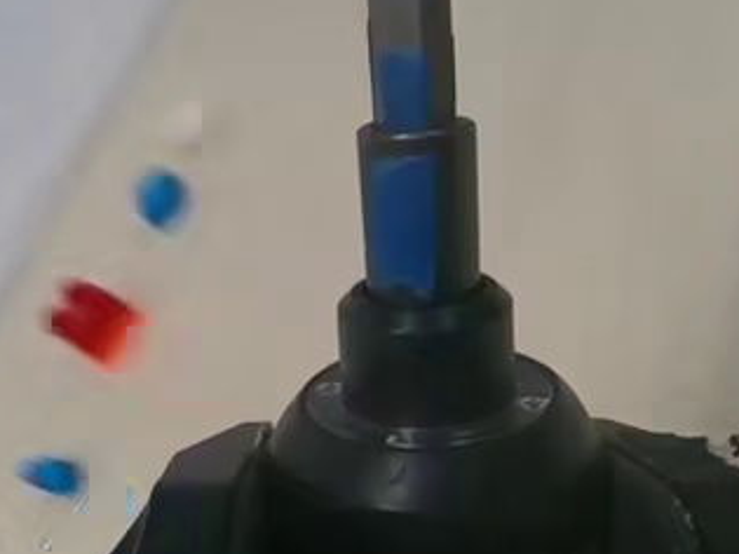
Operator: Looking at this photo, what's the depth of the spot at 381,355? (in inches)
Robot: 3.3 in or so.
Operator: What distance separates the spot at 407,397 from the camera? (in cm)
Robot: I'd estimate 8.3 cm.
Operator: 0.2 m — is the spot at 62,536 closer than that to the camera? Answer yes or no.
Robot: No.
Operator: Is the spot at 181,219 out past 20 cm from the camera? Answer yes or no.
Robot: Yes.
